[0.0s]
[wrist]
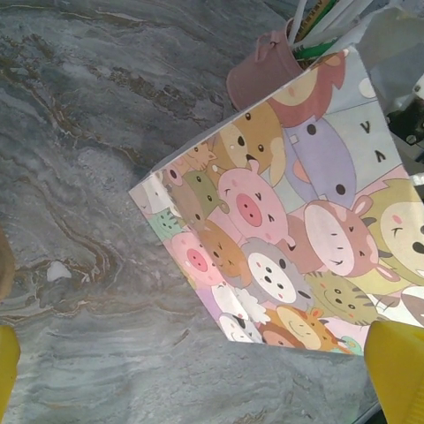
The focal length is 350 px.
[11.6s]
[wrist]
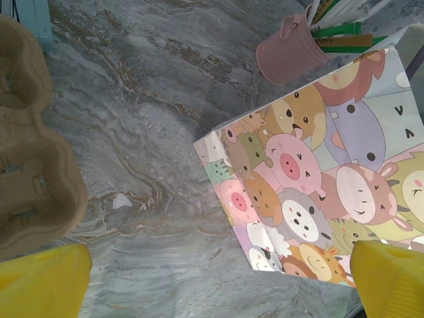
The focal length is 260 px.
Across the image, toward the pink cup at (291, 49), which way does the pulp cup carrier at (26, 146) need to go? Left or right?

right

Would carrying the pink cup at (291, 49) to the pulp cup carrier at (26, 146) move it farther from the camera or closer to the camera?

closer

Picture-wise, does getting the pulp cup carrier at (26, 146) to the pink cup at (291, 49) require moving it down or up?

up

